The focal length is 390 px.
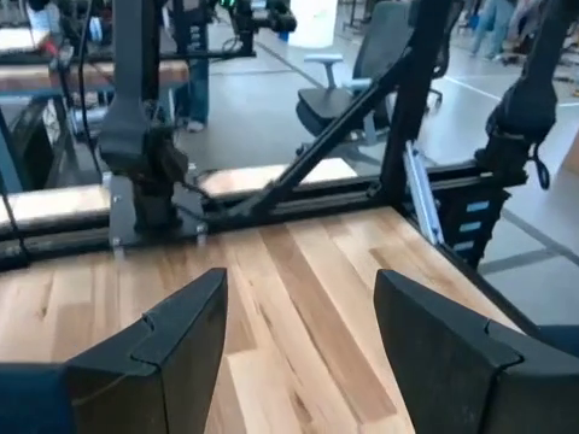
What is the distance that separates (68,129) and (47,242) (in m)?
2.239

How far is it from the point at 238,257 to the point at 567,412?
472 mm

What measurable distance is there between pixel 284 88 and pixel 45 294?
363.4cm

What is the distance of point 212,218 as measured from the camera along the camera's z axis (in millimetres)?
539

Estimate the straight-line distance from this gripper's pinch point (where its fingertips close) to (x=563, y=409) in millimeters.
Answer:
67

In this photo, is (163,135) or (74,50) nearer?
(163,135)

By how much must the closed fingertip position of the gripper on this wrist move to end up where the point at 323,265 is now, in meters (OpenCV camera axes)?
(0.038, 0.043, 0.395)

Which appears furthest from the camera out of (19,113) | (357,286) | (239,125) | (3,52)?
(239,125)

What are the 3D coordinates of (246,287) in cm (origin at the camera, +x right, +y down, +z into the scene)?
(-5.1, 8.4, 46.3)

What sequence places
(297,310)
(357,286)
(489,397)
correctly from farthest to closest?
(357,286), (297,310), (489,397)

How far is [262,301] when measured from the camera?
44.4 cm

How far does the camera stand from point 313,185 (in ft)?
2.086

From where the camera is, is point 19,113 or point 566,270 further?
point 566,270

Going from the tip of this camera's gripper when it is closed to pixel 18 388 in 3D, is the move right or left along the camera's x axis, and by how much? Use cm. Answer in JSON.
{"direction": "left", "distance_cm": 2.9}

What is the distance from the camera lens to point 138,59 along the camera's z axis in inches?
16.05

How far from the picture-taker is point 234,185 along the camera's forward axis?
0.656 metres

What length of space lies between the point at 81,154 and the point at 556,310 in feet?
8.367

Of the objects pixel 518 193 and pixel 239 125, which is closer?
pixel 518 193

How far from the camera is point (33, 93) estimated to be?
124.3 cm

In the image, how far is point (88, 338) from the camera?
38.6 cm

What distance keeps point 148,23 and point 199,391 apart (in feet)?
1.367

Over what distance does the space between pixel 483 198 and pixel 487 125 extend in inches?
5.33

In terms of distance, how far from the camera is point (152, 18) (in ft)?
1.300

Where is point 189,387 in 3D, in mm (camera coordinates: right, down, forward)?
(-18, 31, 69)

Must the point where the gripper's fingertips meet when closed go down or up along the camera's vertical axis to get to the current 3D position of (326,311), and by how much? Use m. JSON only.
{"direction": "down", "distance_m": 0.086}

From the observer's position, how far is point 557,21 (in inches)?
23.02

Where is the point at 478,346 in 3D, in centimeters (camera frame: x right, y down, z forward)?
(3.1, 2.2, 6.6)
